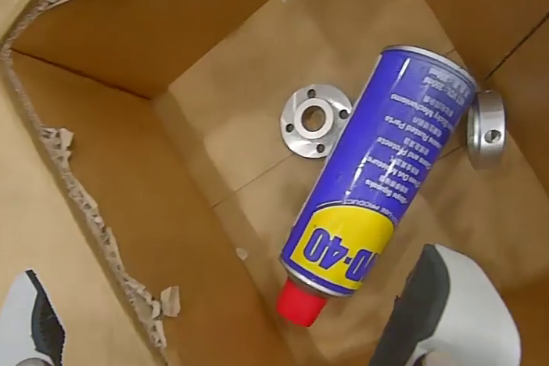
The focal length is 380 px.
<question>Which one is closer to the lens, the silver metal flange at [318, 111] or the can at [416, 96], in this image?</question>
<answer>The can</answer>
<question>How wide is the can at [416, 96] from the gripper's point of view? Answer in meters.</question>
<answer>0.060 m</answer>
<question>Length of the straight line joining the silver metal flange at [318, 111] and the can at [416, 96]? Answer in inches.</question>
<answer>3.5 in</answer>
